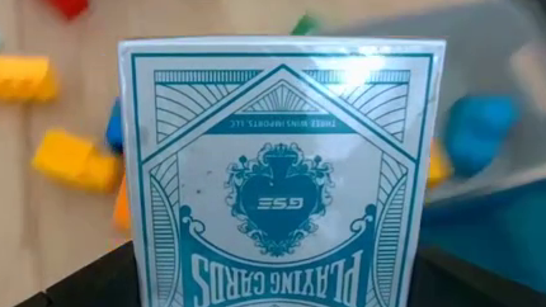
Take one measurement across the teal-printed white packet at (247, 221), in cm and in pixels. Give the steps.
Physical size ≈ 6.3 cm
Edges: (132, 221), (418, 221)
Apparent size = 418 - 132 = 286 px
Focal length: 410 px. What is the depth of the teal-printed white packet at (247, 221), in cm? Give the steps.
Depth = focal length * physical size / apparent size = 410 * 6.3 / 286 = 9.0 cm
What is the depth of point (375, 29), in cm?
31.0
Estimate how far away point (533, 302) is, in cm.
6.8
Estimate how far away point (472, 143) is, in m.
0.318
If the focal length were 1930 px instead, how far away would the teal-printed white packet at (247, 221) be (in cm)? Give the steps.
Depth = focal length * physical size / apparent size = 1930 * 6.3 / 286 = 42.5 cm
